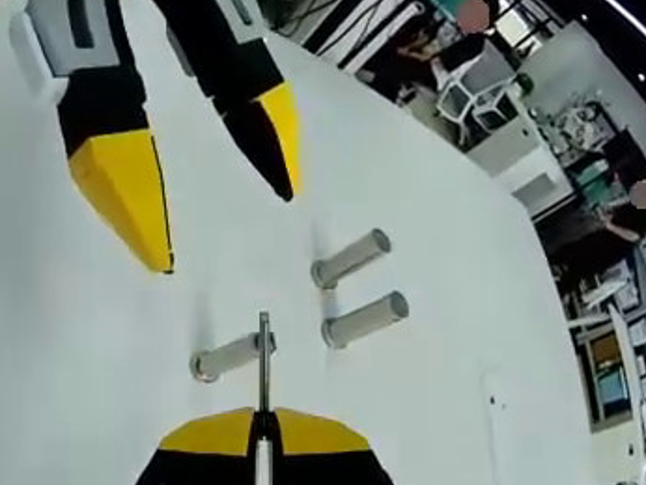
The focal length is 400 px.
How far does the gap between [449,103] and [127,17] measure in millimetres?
2615

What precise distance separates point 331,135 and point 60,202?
309 mm

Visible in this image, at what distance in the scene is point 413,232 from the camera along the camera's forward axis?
0.46 m

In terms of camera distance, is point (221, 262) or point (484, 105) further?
point (484, 105)

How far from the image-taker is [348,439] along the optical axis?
9.1 centimetres

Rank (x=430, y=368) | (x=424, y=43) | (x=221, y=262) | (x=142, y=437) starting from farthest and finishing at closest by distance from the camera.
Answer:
(x=424, y=43)
(x=430, y=368)
(x=221, y=262)
(x=142, y=437)

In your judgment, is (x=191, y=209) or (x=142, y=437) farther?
(x=191, y=209)

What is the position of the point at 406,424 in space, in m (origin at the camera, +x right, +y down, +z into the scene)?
(0.076, 0.151, 0.304)

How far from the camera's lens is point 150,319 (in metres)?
0.20

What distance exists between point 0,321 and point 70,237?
0.212 ft

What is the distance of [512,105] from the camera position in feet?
10.81

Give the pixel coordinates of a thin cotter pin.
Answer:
(264, 355)

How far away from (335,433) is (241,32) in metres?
0.15

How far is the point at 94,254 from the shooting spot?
195mm

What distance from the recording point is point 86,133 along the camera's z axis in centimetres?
9.5

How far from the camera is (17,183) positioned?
6.95 inches

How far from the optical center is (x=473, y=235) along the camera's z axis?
1.961 feet

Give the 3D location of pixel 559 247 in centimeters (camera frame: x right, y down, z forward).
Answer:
(260.2, 5.9, 375.0)
